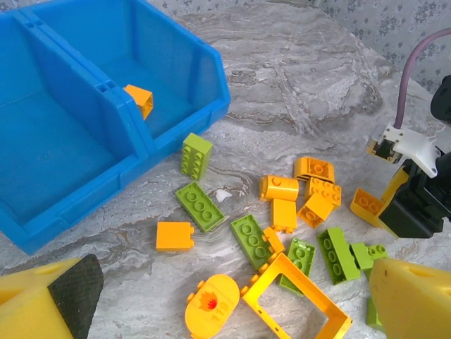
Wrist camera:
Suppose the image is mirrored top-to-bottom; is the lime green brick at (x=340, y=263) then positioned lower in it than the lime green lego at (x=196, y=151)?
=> no
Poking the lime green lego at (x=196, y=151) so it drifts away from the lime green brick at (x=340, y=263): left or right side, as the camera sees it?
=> right
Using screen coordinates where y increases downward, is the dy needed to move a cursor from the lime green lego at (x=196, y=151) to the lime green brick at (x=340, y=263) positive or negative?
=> positive
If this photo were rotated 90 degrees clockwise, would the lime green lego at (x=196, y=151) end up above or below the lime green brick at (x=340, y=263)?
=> above
